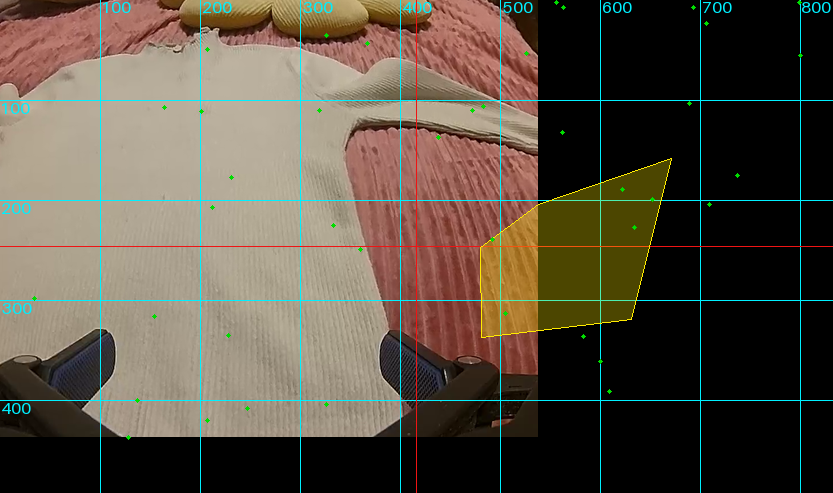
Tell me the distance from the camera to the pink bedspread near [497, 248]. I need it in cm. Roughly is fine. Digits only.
32
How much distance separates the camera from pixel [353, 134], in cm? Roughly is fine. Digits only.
43
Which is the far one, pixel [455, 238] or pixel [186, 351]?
pixel [455, 238]
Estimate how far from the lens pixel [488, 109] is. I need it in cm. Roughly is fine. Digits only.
46
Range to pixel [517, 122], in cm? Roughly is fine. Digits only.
44
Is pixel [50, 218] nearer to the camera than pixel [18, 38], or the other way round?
pixel [50, 218]
